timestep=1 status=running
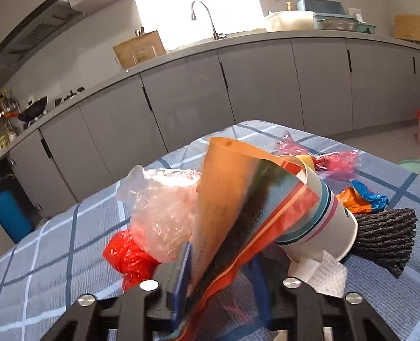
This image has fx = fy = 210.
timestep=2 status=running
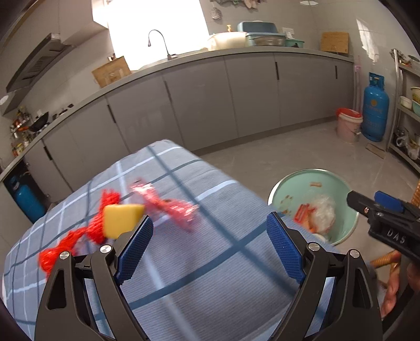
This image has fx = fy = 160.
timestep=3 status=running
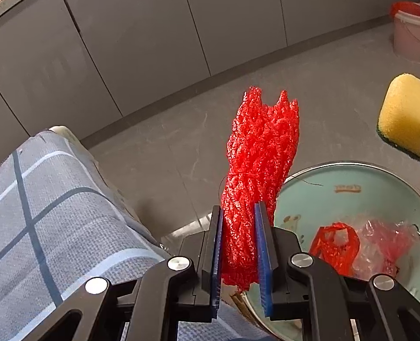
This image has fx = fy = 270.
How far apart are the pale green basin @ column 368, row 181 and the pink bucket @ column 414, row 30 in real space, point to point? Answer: 1104 mm
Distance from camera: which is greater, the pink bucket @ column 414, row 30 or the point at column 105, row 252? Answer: the pink bucket @ column 414, row 30
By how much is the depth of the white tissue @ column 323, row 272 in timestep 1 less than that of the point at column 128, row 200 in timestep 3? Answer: 788 mm
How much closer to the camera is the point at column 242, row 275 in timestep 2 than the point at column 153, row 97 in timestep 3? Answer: 966 mm
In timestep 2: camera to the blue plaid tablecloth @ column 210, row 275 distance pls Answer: 152 mm
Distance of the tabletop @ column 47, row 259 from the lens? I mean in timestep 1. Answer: 259 mm
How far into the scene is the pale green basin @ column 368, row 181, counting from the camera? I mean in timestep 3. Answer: 285 mm
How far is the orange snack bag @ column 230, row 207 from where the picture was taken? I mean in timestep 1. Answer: 86 mm
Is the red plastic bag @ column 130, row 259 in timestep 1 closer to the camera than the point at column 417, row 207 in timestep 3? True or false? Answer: true
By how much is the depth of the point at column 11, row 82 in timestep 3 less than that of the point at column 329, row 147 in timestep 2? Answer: 233 mm
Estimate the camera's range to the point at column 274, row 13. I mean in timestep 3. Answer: 1014 mm
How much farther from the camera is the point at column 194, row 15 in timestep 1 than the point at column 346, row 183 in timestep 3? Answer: 811 mm
